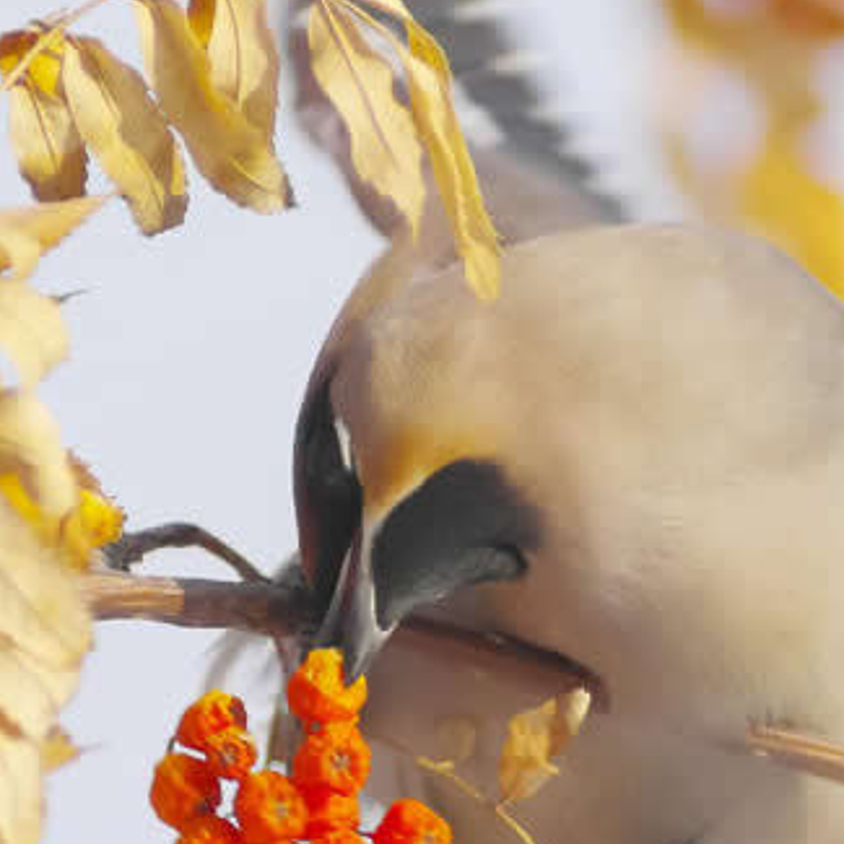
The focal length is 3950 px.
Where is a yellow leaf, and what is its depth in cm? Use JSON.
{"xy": [450, 162], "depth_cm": 39.2}
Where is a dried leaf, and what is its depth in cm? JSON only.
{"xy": [367, 110], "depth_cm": 39.6}
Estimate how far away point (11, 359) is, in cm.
36.6
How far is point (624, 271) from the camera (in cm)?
49.0
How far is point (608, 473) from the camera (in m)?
0.47
